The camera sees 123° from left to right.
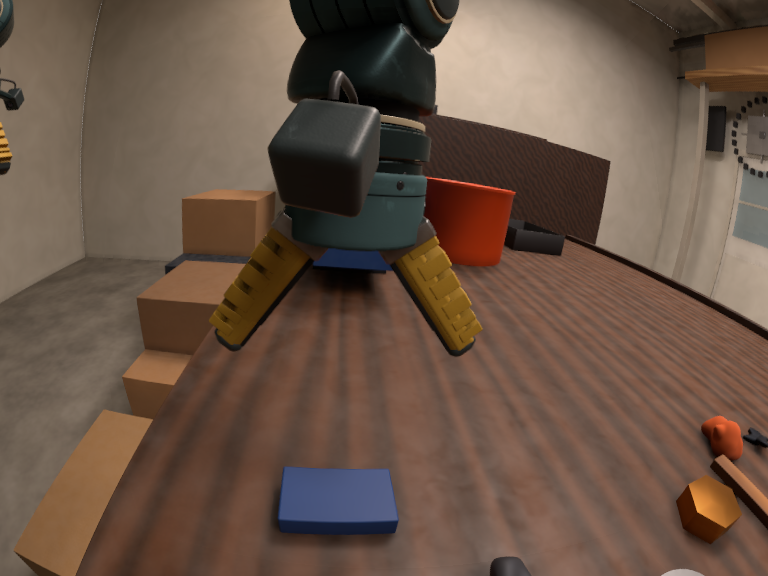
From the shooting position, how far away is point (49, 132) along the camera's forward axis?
7.150 feet

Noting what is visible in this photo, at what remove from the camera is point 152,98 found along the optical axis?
276.3 centimetres

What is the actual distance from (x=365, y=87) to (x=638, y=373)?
63.0 centimetres

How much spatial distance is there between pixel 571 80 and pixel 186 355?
4.37 meters

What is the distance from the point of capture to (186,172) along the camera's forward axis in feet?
10.16

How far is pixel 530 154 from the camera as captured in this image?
2083mm

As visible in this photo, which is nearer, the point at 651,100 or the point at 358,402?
the point at 358,402

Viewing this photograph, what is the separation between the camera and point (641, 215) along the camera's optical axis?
387.0cm

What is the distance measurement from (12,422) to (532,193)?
3261mm

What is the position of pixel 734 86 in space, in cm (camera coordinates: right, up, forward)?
(393.4, 226.2, 213.1)

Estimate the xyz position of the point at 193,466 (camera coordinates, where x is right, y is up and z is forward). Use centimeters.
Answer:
(-17.1, -16.1, 26.2)

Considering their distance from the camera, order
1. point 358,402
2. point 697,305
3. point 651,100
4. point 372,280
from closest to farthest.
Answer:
1. point 358,402
2. point 372,280
3. point 697,305
4. point 651,100

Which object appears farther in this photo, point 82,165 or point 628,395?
point 82,165

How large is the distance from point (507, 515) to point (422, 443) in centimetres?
11.6

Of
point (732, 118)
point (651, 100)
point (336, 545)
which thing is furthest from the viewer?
point (651, 100)

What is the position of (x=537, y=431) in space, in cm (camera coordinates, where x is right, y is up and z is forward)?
(17.7, -16.6, 36.4)

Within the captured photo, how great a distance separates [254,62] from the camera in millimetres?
2821

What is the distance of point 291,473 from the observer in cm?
25.8

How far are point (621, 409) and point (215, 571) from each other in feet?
1.66

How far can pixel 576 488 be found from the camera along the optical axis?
0.28 m

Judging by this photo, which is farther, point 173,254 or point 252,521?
point 173,254

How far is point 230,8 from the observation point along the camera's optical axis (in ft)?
8.41

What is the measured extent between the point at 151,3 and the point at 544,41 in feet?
14.13
